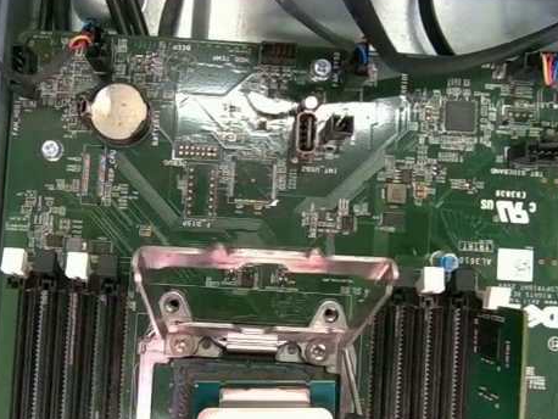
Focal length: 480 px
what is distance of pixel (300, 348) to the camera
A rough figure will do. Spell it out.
sixteen centimetres

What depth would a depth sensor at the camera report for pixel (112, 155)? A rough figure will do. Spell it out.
seventeen centimetres

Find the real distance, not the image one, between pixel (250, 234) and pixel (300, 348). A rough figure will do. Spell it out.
four centimetres

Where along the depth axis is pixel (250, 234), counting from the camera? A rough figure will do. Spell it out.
seventeen centimetres

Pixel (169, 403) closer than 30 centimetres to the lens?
yes

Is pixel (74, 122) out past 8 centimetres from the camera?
yes

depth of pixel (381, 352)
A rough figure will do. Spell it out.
seventeen centimetres

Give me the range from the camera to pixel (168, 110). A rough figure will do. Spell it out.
seventeen centimetres

